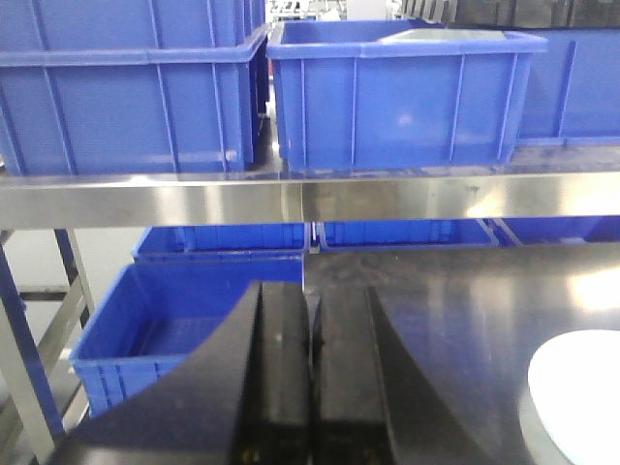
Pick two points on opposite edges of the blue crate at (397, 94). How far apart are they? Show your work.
Physical size ≈ 32.1 cm
Edge pixels: (276, 96), (524, 93)
Apparent size = √((524 - 276)² + (96 - 93)²) = 248 px
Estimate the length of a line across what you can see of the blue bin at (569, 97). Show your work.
Physical size ≈ 17.0 cm
Edge pixels: (569, 29), (569, 143)
Apparent size = 143 - 29 = 114 px
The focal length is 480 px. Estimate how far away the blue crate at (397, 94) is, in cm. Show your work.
Distance = focal length · physical size / apparent size = 480 · 32.1 / 248 = 62.1 cm
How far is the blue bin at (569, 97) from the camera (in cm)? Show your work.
Distance = focal length · physical size / apparent size = 480 · 17.0 / 114 = 71.6 cm
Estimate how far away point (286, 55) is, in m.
0.595
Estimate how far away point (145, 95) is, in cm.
60.5
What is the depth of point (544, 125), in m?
0.753
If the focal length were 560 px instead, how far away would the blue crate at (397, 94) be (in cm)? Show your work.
Distance = focal length · physical size / apparent size = 560 · 32.1 / 248 = 72.5 cm
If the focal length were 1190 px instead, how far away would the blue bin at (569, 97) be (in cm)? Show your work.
Distance = focal length · physical size / apparent size = 1190 · 17.0 / 114 = 177.5 cm
